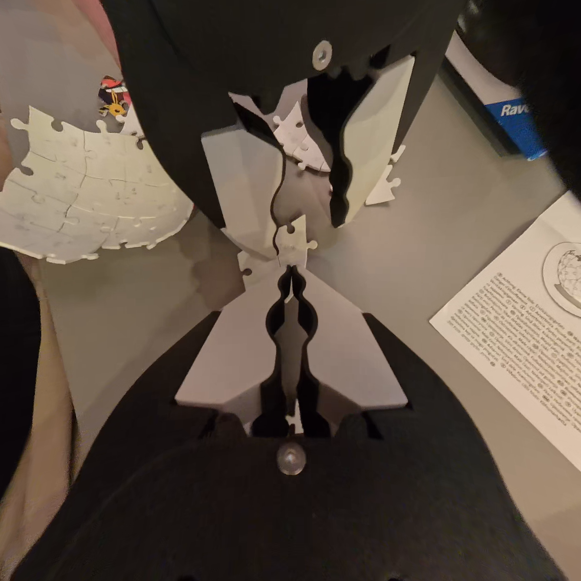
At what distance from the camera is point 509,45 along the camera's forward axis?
0.04m

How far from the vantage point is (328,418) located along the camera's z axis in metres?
0.07

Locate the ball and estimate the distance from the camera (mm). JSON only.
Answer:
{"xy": [81, 195], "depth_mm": 168}

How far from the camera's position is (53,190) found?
0.16 meters

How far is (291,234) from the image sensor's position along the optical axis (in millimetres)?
169

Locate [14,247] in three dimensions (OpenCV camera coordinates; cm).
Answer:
(-14.5, -2.3, 12.8)

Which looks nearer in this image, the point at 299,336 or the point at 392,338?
the point at 392,338

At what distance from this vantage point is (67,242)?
14.8 cm

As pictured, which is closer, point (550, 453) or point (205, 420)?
point (205, 420)

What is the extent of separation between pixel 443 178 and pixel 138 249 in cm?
22.1

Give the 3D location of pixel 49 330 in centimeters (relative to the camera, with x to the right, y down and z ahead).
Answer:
(-18.6, 3.1, 18.8)

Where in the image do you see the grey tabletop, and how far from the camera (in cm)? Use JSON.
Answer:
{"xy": [408, 251], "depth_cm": 16.3}

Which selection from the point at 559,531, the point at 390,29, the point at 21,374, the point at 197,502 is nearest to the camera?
the point at 197,502

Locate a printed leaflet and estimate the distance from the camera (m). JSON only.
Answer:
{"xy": [518, 330], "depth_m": 0.148}

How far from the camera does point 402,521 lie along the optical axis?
1.64 inches

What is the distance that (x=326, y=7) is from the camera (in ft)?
0.18

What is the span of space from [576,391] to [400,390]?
154 mm

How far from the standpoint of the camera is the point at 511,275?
0.508 feet

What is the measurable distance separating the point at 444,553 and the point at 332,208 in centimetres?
14.4

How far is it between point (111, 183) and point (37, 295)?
0.11 metres
